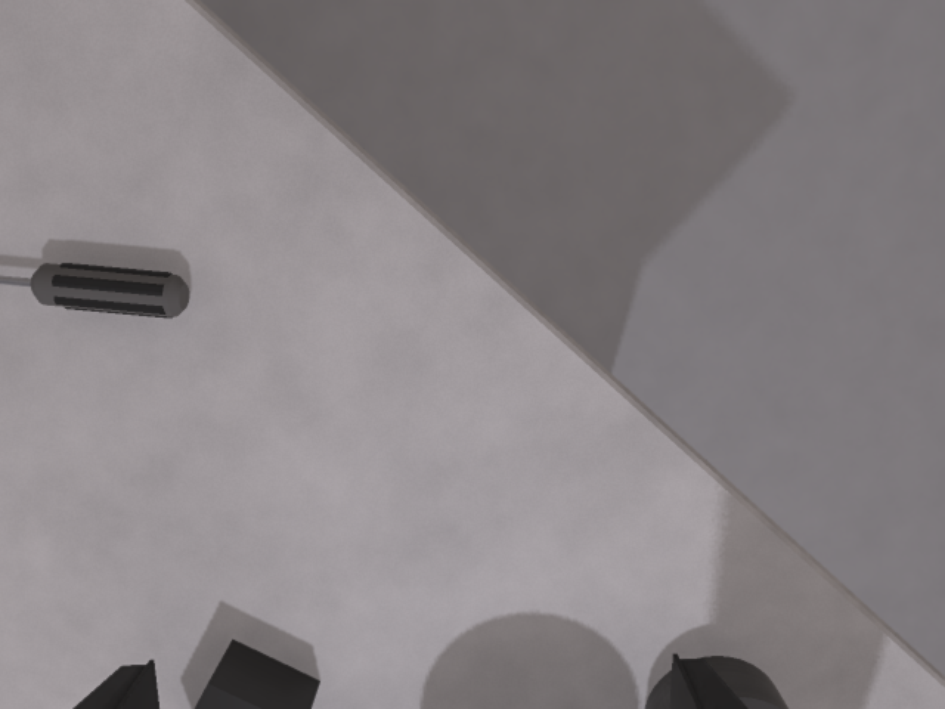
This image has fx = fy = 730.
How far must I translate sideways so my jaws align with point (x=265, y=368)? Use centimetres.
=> 7.2 centimetres left
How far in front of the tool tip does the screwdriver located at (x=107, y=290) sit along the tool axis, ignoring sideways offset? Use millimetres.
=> 159 millimetres
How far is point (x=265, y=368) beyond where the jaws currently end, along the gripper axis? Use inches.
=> 6.9 inches
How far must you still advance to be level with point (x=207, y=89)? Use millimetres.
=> 175 millimetres
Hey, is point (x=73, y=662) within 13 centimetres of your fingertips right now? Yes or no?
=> no
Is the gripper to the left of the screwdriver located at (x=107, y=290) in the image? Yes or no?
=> no
